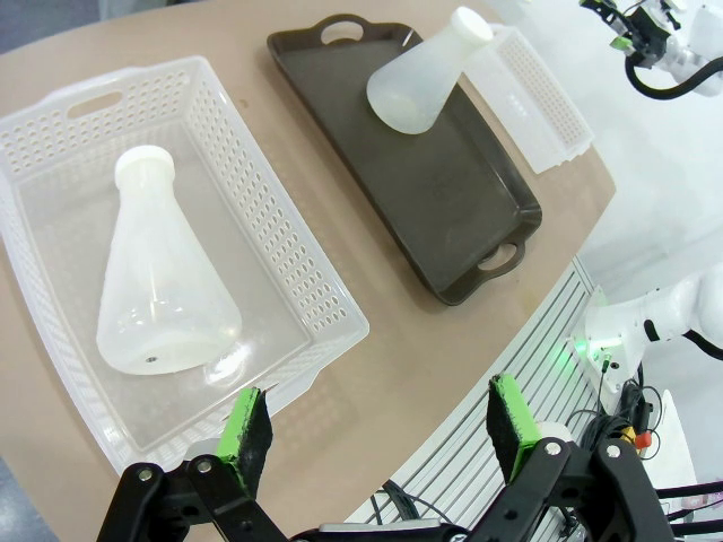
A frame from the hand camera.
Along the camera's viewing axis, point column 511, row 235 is 556 mm out.
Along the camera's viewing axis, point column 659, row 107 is 1050 mm out.
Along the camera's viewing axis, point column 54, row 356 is 196 mm out.
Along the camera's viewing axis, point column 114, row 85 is 265 mm out.
